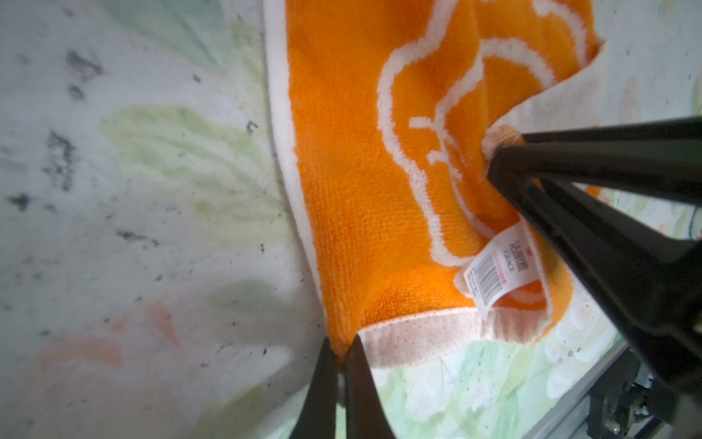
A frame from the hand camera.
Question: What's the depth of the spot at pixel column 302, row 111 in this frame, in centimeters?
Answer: 7.9 cm

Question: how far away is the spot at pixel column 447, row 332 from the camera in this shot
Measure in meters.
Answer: 0.109 m

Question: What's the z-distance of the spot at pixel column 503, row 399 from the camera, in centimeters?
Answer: 16.3 cm

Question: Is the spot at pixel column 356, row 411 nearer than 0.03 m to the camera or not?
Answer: No

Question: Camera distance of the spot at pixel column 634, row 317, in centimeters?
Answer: 7.3 cm

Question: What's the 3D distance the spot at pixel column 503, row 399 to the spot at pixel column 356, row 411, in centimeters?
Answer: 16.0 cm

